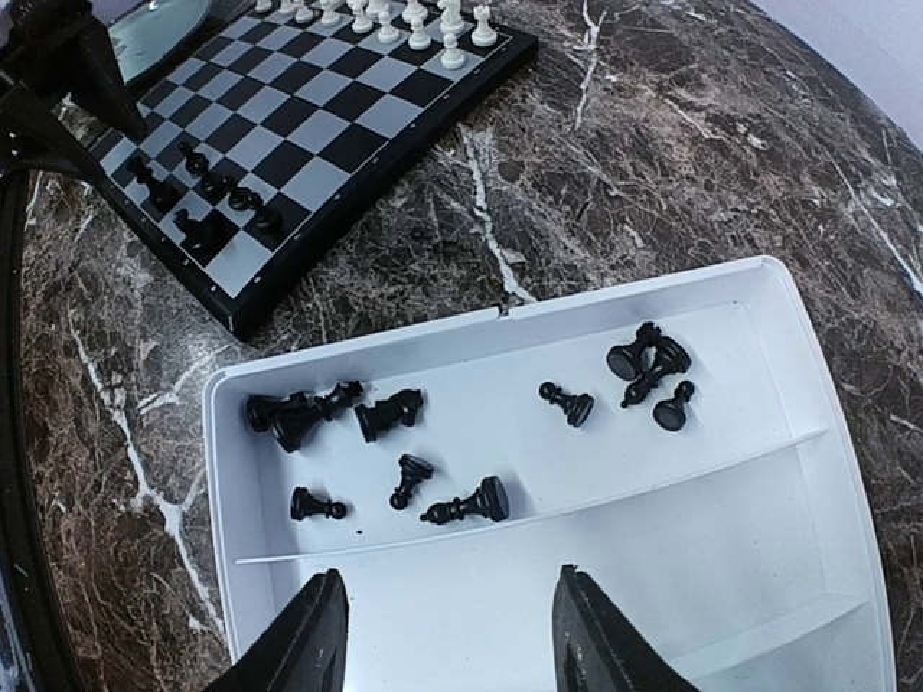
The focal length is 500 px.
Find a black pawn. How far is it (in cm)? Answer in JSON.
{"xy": [579, 404], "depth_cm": 20.7}
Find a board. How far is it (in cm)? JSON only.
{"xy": [312, 111], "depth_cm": 29.2}
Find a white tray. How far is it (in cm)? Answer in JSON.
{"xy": [723, 529], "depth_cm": 18.7}
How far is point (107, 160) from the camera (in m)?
0.313
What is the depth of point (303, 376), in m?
0.214
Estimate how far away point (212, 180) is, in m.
0.274
